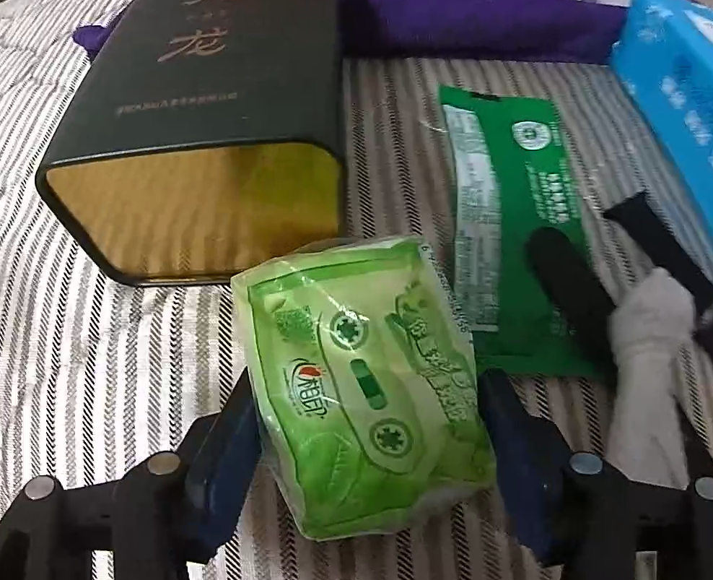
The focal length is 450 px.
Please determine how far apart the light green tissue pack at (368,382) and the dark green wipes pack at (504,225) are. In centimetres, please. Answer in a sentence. The actual distance between the light green tissue pack at (368,382) and the dark green wipes pack at (504,225) is close to 8 cm.
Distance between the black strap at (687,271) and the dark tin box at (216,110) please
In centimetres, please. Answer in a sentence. A straight line from the black strap at (687,271) to the dark tin box at (216,110) would be 18 cm long.
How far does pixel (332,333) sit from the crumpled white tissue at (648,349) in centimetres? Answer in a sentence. A straight line from the crumpled white tissue at (648,349) to pixel (332,333) would be 9 cm long.
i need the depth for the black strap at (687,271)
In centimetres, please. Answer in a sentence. From the viewpoint of this photo, the black strap at (687,271) is 14 cm away.
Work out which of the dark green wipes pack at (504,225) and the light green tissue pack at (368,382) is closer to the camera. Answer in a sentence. Of the dark green wipes pack at (504,225) and the light green tissue pack at (368,382), nearest the camera position is the light green tissue pack.
